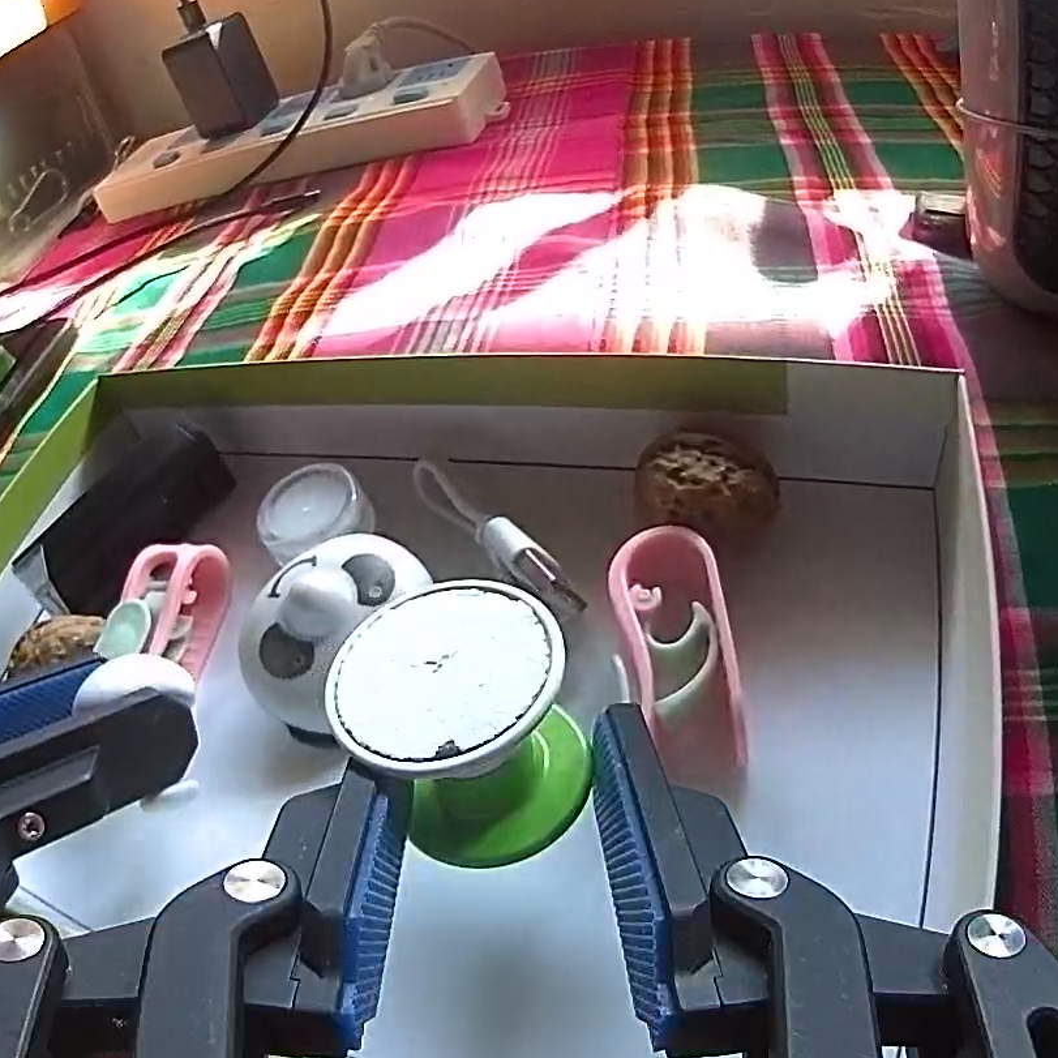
Operator: How much is the width of the white round disc?
Robot: 3.4 centimetres
Operator: Find the depth of the green-footed stand.
Robot: 11.3 centimetres
Operator: please estimate depth for the white round disc
Robot: 10.6 centimetres
